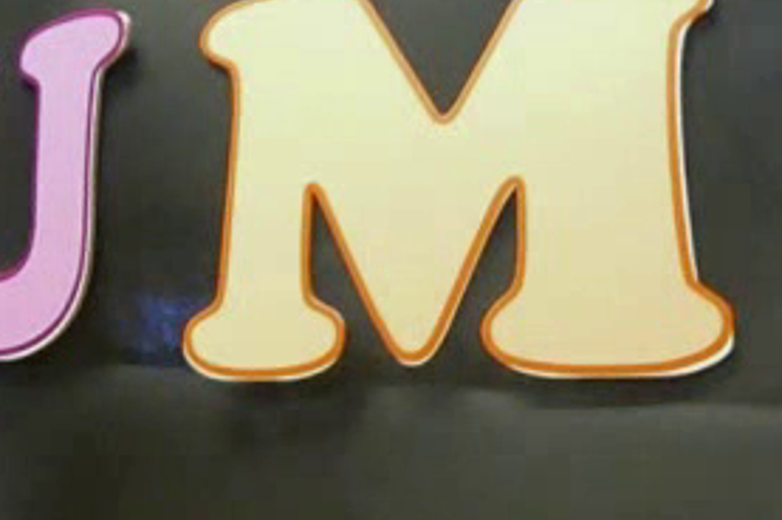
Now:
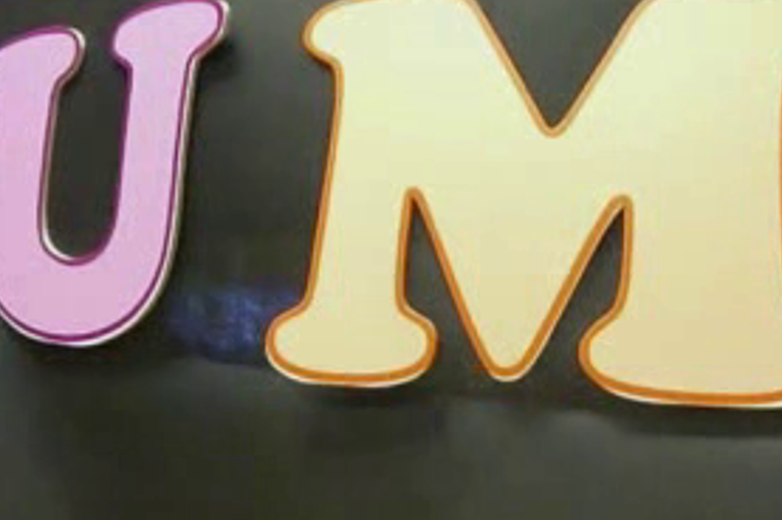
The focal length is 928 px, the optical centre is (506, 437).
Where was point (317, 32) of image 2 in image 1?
[214, 36]
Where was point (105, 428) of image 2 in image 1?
[37, 437]
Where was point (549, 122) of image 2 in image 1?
[440, 109]
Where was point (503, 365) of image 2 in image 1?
[410, 351]
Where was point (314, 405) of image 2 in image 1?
[234, 402]
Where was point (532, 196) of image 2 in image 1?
[427, 183]
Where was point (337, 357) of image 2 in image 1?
[251, 353]
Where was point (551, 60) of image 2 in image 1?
[440, 48]
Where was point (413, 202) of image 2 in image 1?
[313, 196]
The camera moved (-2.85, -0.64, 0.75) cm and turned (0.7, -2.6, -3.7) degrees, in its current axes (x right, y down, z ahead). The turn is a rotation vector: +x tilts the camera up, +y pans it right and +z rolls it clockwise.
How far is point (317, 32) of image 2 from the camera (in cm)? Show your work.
Match in image 1: (214, 36)
Lens distortion: too large to triangulate
Depth ≈ 58.0 cm
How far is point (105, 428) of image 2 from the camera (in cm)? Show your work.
Match in image 1: (37, 437)
Lens distortion: too large to triangulate
Depth ≈ 65.0 cm
